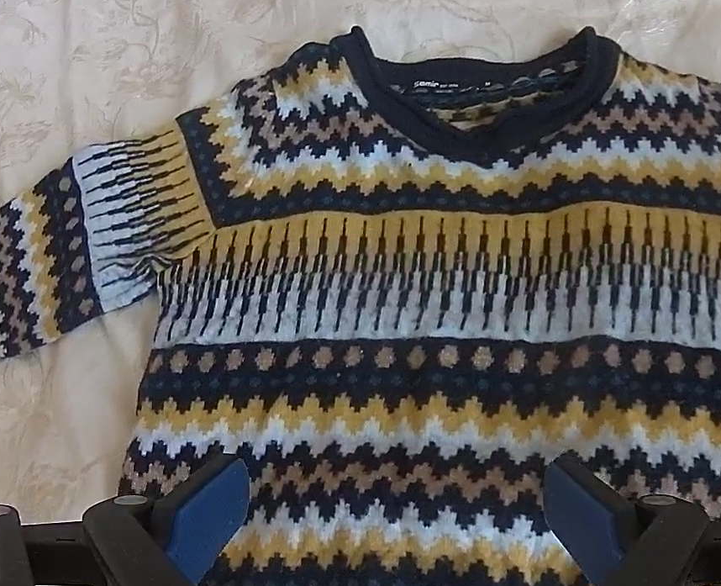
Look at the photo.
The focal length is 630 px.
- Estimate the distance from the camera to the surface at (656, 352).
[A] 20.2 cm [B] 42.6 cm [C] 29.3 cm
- C
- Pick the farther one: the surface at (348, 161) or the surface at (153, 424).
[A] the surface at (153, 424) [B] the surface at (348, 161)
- B
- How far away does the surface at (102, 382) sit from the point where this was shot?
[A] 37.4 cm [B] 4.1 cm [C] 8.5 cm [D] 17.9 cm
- A
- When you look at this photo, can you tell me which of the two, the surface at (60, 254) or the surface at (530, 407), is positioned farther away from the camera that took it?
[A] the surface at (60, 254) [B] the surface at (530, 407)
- A
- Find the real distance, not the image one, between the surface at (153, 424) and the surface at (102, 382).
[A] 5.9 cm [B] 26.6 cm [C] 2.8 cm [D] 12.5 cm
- A
